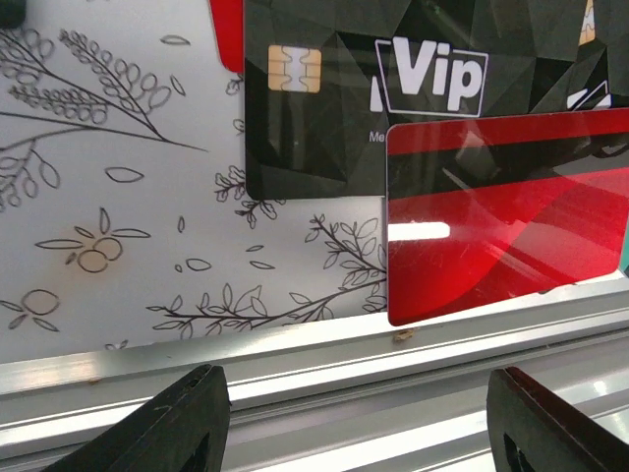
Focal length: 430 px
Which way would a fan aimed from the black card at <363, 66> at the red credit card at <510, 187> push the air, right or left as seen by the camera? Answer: Right.
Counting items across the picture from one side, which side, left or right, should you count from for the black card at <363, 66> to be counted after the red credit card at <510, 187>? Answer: Right.
